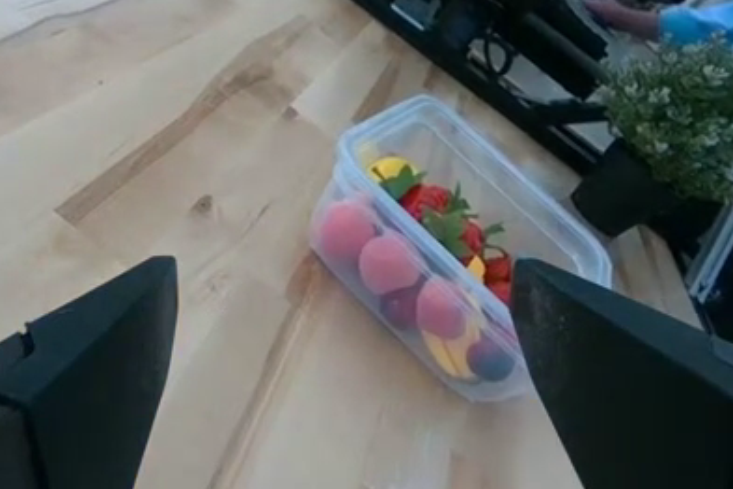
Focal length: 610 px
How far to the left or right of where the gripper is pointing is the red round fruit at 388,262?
4.2 cm to the right.
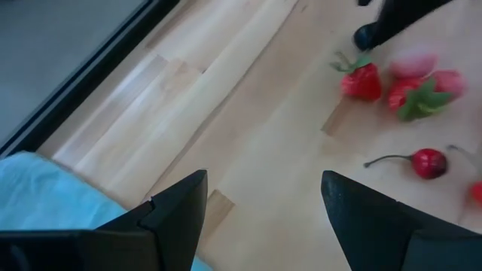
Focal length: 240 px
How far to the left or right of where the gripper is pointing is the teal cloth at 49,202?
19.3 cm to the left.
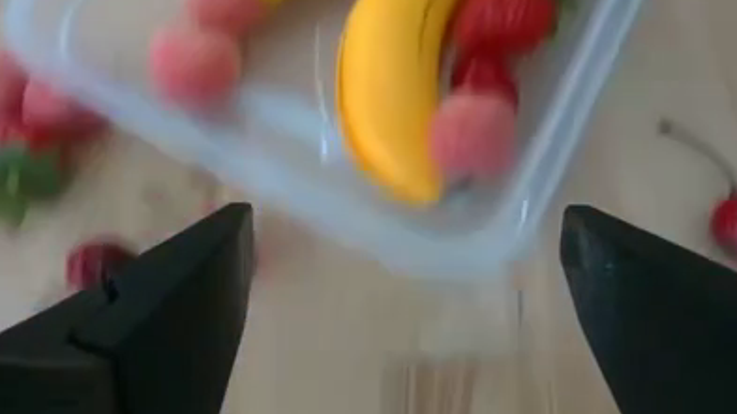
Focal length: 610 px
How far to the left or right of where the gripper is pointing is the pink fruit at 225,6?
5.8 cm to the left.
